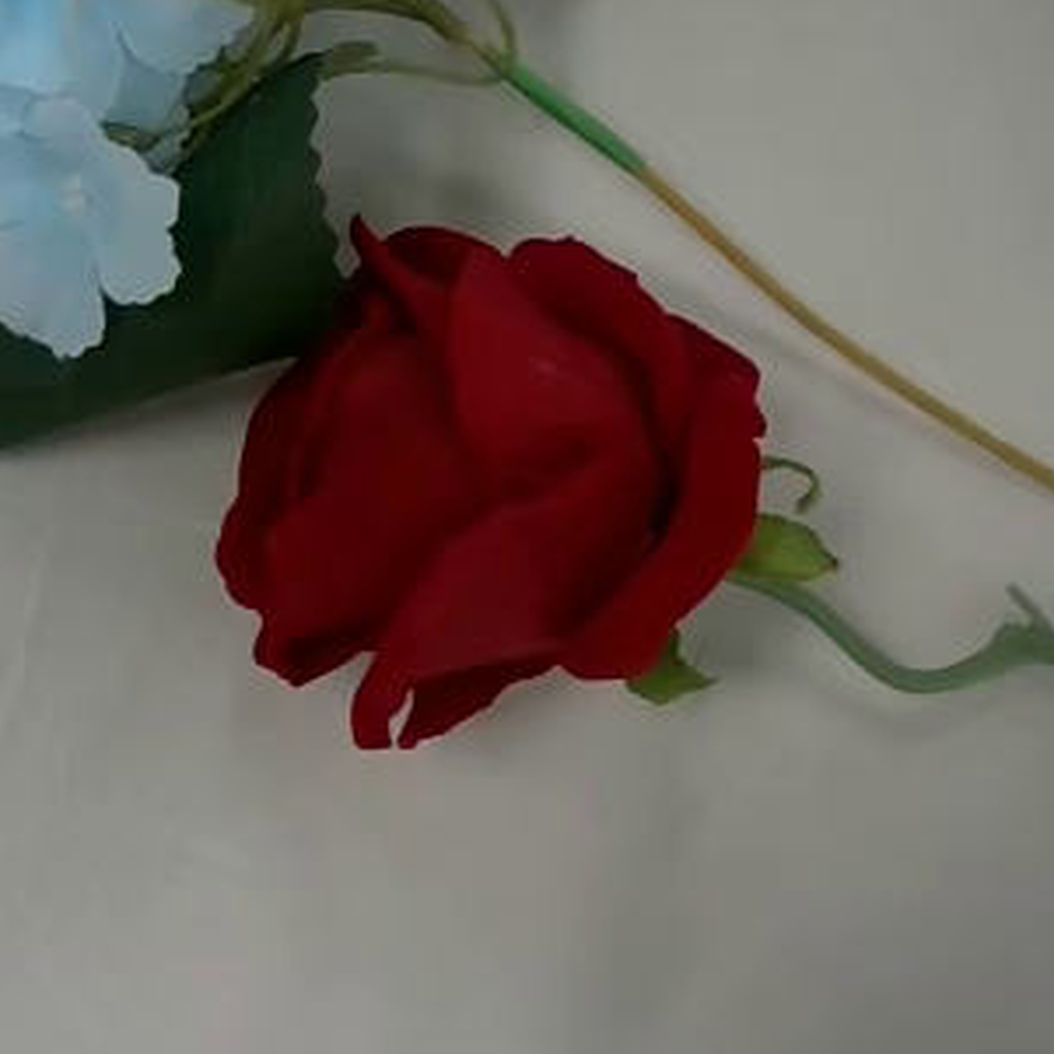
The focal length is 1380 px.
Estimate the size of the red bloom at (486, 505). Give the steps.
Real size ≈ 8.3 cm
Endpoints: (358, 743), (616, 266)
Apparent size = √((616 − 358)² + (743 − 266)²) = 542 px
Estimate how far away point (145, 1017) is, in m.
0.224
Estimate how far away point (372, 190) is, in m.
0.264
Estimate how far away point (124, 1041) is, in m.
0.223
